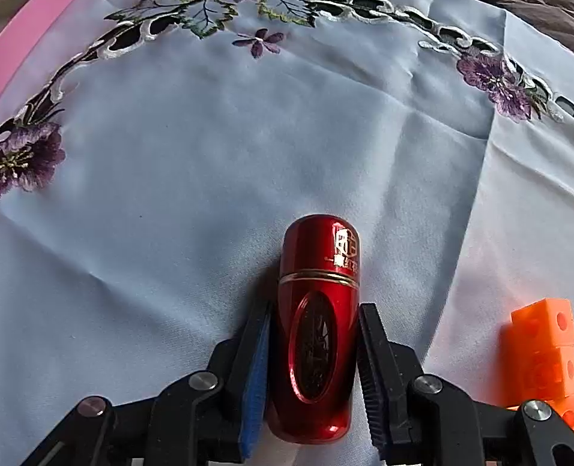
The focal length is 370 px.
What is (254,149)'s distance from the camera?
0.15 metres

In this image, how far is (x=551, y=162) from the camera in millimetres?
167

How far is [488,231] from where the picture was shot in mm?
144

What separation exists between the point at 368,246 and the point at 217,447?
9.2 cm

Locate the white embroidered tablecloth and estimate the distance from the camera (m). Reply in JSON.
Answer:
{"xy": [206, 133], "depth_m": 0.151}

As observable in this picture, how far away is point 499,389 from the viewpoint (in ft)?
0.38

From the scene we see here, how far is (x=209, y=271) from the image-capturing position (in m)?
0.13

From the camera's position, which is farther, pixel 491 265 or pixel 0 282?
pixel 491 265

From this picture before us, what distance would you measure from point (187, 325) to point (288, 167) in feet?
0.24

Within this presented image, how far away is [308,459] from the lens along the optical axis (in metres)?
0.10

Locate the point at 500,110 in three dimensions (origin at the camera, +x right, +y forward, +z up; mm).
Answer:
(122, 178, 70)

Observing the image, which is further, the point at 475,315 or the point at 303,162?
the point at 303,162

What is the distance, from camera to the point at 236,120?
155 millimetres

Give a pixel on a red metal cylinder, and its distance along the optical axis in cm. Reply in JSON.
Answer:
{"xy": [316, 324], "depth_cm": 10.1}

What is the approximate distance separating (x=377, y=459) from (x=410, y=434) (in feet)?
0.15

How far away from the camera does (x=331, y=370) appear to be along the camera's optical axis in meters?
0.10

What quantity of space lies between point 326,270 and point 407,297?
41 mm

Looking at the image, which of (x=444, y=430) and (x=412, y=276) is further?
(x=412, y=276)

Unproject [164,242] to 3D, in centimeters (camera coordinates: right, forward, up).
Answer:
(-4.4, 12.8, -0.4)
